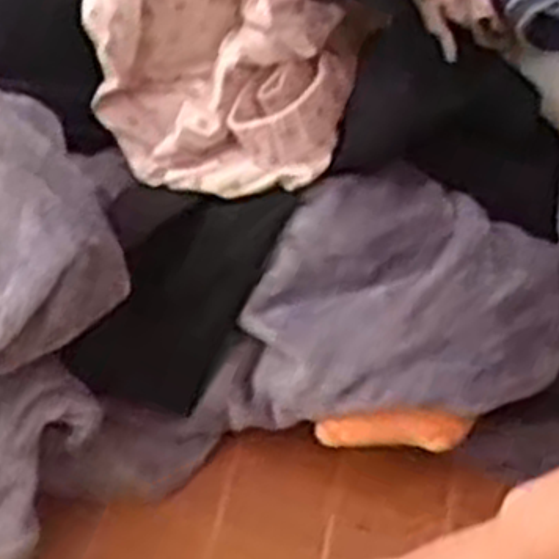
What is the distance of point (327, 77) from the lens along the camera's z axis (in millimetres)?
770

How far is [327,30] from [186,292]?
0.197 m

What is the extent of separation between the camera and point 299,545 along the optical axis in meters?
0.763

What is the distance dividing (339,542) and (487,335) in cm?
15.7

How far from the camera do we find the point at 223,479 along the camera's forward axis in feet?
2.563

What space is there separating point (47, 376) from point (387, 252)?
0.221 meters

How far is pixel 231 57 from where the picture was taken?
760mm

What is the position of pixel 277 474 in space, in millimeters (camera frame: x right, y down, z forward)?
(-3, 123, 783)

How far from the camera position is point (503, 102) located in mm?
855

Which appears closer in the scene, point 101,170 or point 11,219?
point 11,219

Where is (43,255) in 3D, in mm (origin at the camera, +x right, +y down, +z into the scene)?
(-133, -13, 670)

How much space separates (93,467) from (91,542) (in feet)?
0.189

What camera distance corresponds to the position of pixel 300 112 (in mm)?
747

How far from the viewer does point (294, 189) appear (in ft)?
2.520

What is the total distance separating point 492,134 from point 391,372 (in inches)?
8.65

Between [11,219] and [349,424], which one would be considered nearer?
[11,219]

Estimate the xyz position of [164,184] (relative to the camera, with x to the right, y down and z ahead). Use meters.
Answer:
(-0.075, -0.062, 0.781)

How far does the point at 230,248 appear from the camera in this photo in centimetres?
79.4

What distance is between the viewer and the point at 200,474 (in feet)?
2.567

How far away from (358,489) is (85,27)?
1.114ft
